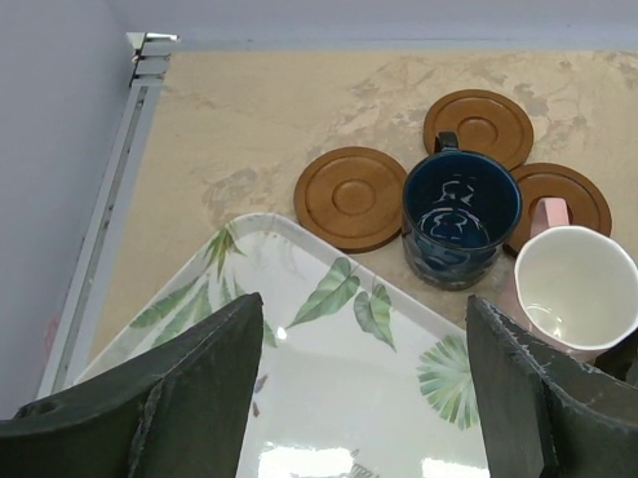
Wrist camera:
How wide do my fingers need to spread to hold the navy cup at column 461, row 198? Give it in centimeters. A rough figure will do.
About 9 cm.

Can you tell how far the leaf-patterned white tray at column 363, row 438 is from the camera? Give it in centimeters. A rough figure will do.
About 37 cm.

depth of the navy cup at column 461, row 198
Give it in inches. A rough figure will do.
About 17 in.

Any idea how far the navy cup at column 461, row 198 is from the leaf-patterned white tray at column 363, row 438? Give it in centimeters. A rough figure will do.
About 20 cm.

